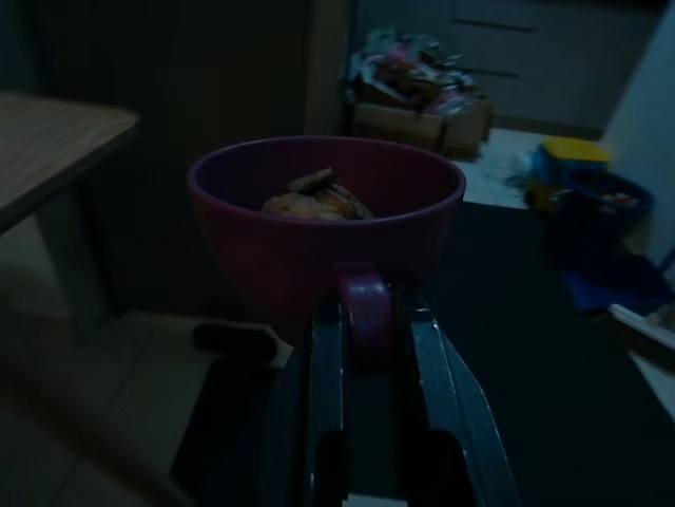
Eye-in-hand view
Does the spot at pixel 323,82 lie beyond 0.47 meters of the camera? yes
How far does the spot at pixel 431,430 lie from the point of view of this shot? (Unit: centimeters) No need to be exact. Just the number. 7
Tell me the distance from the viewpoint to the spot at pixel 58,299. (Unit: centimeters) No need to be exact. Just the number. 94
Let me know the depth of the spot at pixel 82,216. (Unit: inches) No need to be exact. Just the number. 36
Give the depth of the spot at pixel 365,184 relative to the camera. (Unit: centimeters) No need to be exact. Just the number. 19
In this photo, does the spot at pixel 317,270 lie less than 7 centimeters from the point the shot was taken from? no
